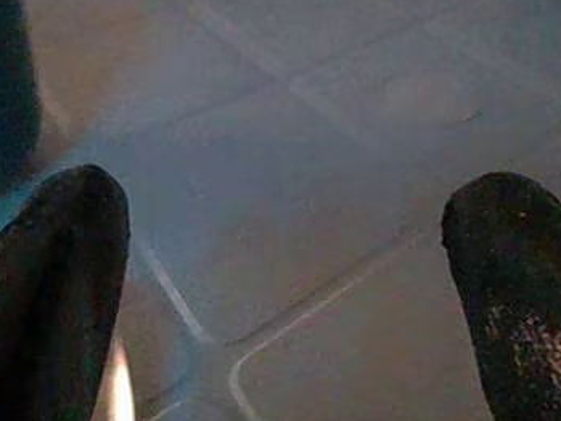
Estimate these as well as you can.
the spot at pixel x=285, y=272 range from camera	20.2 cm.
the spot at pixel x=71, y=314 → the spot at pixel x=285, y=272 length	13.0 cm.
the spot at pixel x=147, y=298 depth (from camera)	19.2 cm.
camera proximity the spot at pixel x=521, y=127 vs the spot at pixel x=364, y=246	The spot at pixel x=364, y=246.
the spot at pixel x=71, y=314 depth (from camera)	7.5 cm.
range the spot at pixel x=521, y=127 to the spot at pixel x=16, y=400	25.6 cm.
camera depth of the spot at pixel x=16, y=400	6.2 cm.
